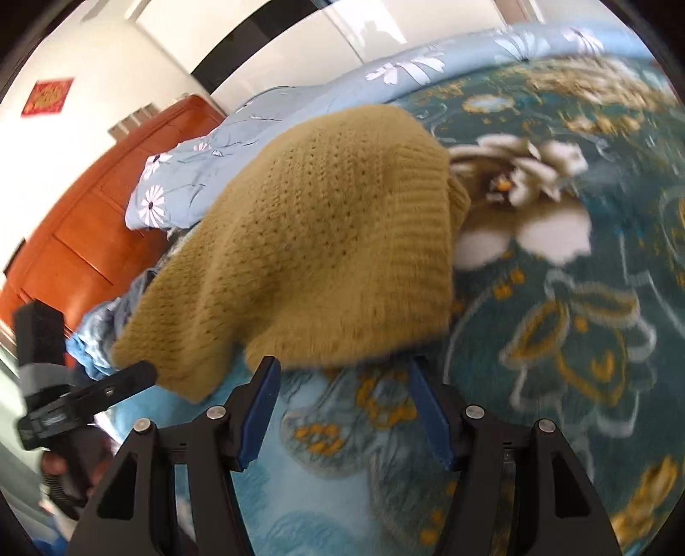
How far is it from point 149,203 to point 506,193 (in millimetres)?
1022

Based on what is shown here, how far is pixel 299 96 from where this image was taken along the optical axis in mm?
970

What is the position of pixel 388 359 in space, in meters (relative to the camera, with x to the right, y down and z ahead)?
(0.026, 0.036, 0.141)

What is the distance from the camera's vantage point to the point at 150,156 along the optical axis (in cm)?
85.7

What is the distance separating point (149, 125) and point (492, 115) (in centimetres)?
149.0

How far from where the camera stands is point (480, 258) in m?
0.140

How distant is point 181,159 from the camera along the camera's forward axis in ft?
2.528

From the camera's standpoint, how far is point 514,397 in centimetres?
9.2

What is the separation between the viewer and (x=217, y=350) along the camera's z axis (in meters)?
0.170

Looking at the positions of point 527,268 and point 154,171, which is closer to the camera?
point 527,268

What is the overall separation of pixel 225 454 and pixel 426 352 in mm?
106

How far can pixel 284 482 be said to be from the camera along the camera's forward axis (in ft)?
0.428

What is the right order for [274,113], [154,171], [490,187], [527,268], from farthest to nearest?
[274,113] → [154,171] → [490,187] → [527,268]

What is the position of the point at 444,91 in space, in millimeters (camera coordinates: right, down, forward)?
(178, -355, 332)

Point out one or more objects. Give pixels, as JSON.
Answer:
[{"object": "orange wooden headboard", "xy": [86, 240]}]

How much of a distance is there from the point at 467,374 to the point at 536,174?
156mm

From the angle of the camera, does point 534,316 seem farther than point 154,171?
No

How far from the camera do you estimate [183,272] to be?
0.564 ft
